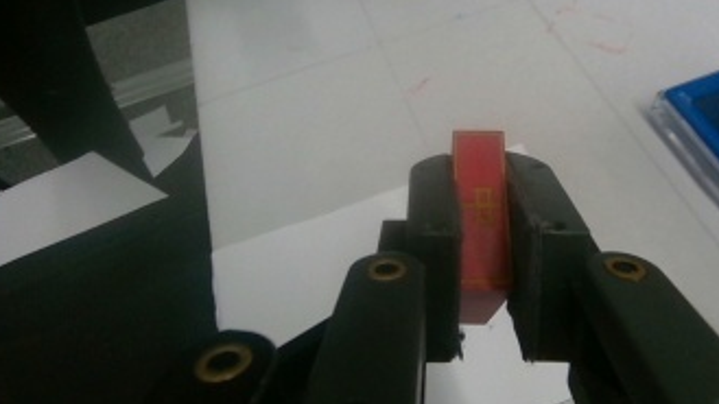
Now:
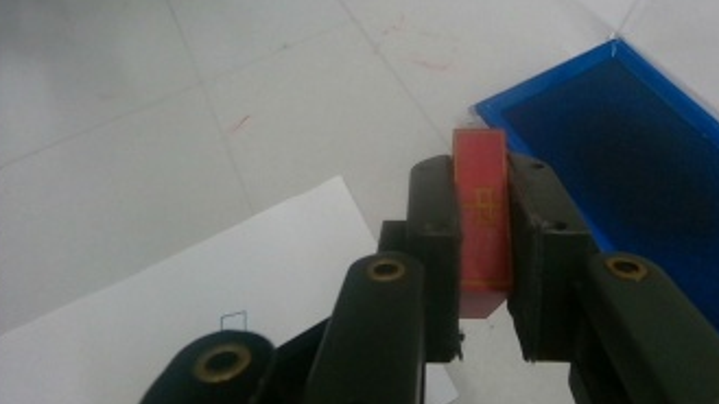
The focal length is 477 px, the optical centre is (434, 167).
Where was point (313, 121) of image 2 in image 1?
[491, 90]
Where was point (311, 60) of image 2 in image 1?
[485, 31]
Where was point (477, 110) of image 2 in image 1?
[667, 96]
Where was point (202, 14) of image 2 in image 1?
out of view
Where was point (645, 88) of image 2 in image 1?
out of view
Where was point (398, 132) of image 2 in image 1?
[576, 109]
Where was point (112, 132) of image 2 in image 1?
[300, 81]
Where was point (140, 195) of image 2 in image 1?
[330, 142]
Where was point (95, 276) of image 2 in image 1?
[294, 209]
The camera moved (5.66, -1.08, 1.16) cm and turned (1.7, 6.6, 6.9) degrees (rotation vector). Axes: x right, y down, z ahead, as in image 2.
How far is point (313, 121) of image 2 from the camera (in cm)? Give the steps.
Match in image 1: (491, 90)
Lens distortion: small
Without the rotation = (491, 90) rotated by (-1.7, -6.6, -6.9) degrees = (427, 102)
Parallax in x = 427 - 313 = 114 px
Pixels from centre = 427 - 434 = -7 px
Depth = (focal length * move right - pixels from centre * move ahead) / parallax = (477 * 5.66 - (-7) * 1.16) / 114 = (2699.82 - (-8.12)) / 114 = 2707.94 / 114 = 23.8 cm
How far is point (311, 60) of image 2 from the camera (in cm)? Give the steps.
Match in image 1: (485, 31)
Lens distortion: small
Without the rotation = (485, 31) rotated by (-1.7, -6.6, -6.9) degrees = (414, 45)
Parallax in x = 414 - 311 = 103 px
Pixels from centre = 414 - 434 = -20 px
Depth = (focal length * move right - pixels from centre * move ahead) / parallax = (477 * 5.66 - (-20) * 1.16) / 103 = (2699.82 - (-23.2)) / 103 = 2723.02 / 103 = 26.4 cm
